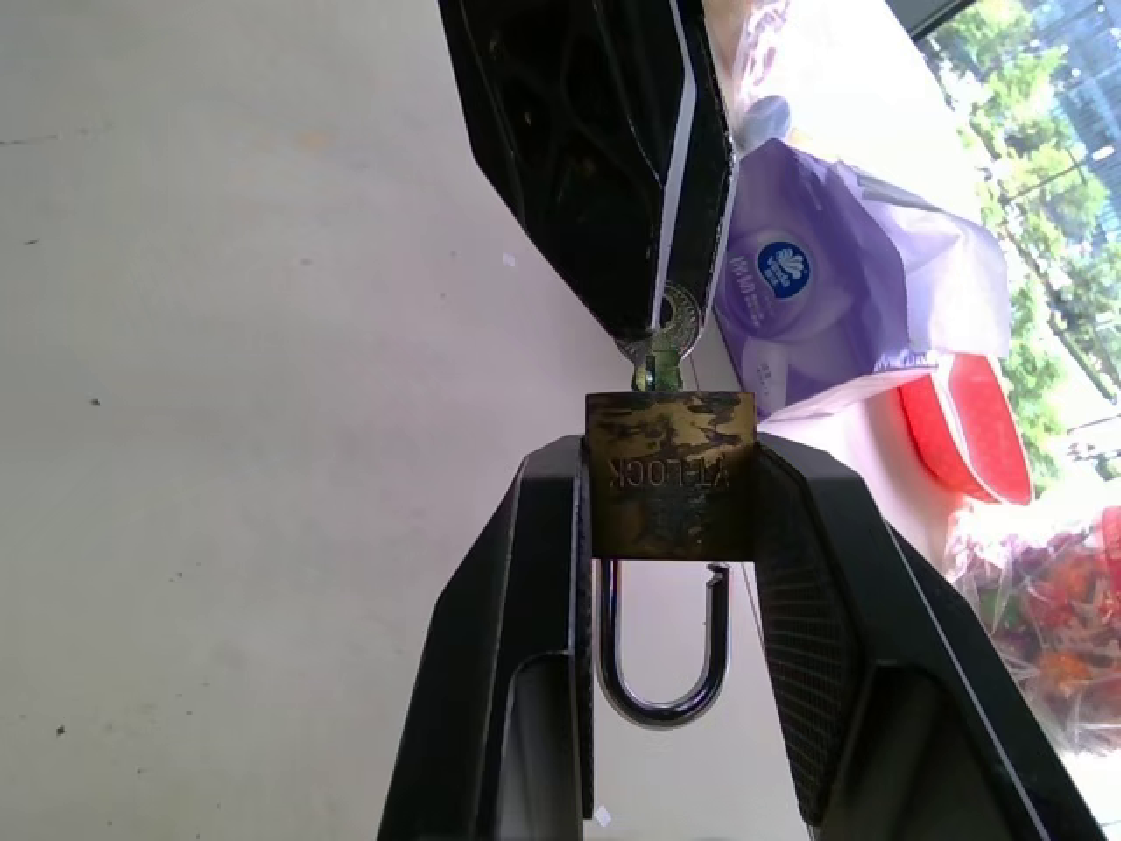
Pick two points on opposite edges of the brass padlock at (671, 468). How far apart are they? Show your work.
Actual size: about 2.3 cm
Edges: (671, 393), (671, 559)
Apparent size = 559 - 393 = 166 px
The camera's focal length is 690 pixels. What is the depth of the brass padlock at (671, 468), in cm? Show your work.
Distance from the camera = focal length * actual size / apparent size = 690 * 2.3 / 166 = 9.6 cm
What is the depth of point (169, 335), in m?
0.159
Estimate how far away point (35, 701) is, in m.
0.126
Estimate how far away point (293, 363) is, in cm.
17.5
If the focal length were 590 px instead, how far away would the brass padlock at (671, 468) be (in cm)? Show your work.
Distance from the camera = focal length * actual size / apparent size = 590 * 2.3 / 166 = 8.2 cm
